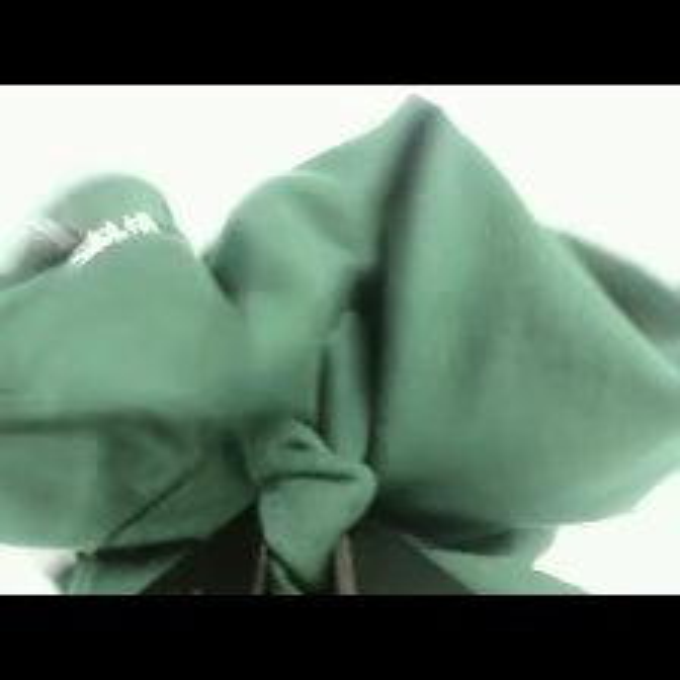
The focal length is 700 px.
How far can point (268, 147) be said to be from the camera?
25.1 cm

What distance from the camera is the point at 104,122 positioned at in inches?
9.49

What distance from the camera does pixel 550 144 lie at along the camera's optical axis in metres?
0.271

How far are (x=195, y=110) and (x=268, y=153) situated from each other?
29 millimetres

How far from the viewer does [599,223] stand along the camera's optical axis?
0.898 feet

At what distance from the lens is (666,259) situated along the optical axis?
0.915 feet

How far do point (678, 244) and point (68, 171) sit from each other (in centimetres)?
23.5

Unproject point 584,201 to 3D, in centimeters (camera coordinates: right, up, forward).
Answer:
(11.3, 6.9, 27.3)

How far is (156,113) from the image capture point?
0.244 metres

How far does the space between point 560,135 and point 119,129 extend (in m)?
0.167

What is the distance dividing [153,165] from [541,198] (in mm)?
148

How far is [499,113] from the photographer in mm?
268

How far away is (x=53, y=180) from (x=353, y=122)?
0.358 ft

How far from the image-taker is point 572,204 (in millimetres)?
272

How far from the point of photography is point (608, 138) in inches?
10.85

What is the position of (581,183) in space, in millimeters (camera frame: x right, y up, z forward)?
(112, 76, 273)

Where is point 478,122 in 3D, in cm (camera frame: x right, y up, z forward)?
(7.0, 9.8, 26.6)
